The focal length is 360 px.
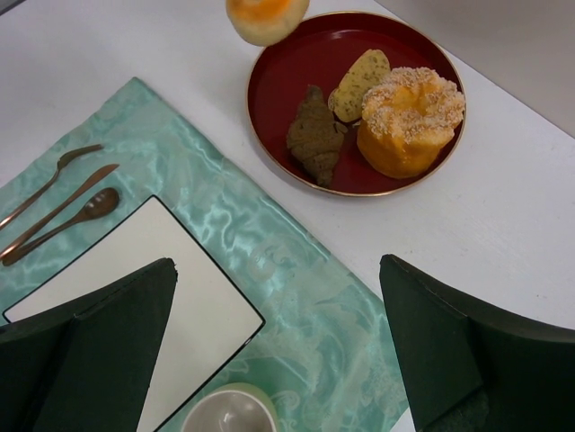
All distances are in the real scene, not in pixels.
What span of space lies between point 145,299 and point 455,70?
521 mm

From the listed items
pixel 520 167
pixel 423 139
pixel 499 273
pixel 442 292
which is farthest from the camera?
pixel 520 167

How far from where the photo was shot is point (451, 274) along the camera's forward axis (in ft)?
1.413

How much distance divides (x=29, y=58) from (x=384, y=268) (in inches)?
25.38

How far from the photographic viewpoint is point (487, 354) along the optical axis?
0.066 m

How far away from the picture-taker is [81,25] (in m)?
0.557

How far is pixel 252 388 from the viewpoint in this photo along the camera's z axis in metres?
0.338

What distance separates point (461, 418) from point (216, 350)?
0.350m

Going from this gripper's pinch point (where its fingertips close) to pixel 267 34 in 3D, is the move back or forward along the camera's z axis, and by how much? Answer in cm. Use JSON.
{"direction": "forward", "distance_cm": 18.4}

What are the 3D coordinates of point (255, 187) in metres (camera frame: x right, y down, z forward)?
(-0.043, -0.040, 0.458)

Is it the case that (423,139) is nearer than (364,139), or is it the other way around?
(423,139)

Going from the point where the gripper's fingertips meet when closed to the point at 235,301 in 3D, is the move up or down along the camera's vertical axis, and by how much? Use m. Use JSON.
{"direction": "down", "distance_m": 0.076}

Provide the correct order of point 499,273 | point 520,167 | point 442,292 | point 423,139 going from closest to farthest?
point 442,292 → point 423,139 → point 499,273 → point 520,167

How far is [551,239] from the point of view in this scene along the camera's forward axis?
444mm

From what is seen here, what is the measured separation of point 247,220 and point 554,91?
17.36 inches

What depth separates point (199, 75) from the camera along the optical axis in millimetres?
525

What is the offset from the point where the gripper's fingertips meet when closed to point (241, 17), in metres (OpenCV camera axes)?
(-0.040, -0.207, 0.180)

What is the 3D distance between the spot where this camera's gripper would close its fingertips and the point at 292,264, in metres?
0.284

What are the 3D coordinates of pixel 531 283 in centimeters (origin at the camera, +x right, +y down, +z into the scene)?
(29.4, 7.8, 42.7)

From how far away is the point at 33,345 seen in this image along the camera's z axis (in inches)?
2.75

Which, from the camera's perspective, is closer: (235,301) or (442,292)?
(442,292)

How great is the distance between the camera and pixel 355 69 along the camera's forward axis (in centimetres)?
47.4

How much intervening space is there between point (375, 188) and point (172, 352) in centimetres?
31.4

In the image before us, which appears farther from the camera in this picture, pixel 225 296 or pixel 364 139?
pixel 364 139

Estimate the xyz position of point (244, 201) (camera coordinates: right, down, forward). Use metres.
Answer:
(-0.057, -0.022, 0.453)

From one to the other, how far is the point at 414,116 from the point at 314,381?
33.1 cm

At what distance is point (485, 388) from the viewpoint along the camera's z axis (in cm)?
6.6
